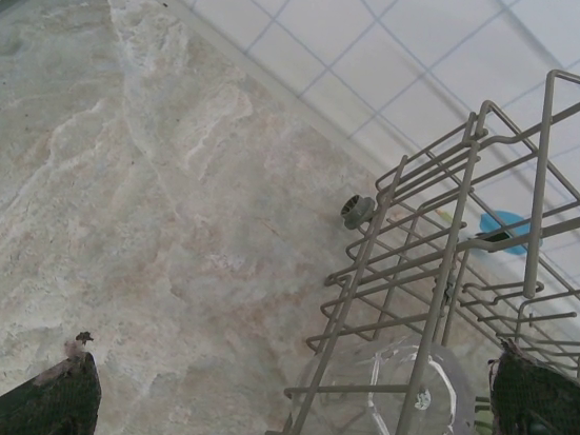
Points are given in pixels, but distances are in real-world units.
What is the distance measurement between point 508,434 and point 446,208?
1.515ft

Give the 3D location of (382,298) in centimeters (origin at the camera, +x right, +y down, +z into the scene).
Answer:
(9.1, 8.0, 40.2)

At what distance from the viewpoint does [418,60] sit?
1.295 ft

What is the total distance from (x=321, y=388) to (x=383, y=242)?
21.8 cm

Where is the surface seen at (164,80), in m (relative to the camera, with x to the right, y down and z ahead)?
(-0.110, -0.120, 0.366)

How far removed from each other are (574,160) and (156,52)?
16.44 inches

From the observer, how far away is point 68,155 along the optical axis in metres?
0.299

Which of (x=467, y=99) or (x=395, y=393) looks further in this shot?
(x=467, y=99)

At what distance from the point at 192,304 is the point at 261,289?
0.198ft

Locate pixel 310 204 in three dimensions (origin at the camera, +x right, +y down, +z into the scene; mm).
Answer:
(19, -12, 399)

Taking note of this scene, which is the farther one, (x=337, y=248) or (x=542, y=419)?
(x=337, y=248)

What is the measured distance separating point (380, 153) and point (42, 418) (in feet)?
1.514

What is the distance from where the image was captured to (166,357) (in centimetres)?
28.2

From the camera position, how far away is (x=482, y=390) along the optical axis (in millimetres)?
427

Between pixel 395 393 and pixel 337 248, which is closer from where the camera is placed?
pixel 395 393

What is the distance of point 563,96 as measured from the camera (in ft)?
1.214

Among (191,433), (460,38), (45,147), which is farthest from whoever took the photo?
(460,38)

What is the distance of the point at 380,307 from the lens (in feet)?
1.256

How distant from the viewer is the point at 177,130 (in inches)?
13.95

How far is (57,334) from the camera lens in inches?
10.01

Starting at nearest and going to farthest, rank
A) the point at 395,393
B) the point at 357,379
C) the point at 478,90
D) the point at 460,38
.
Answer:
the point at 395,393 → the point at 357,379 → the point at 460,38 → the point at 478,90

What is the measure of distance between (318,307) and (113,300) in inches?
6.65

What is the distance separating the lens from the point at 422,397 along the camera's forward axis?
21.6cm
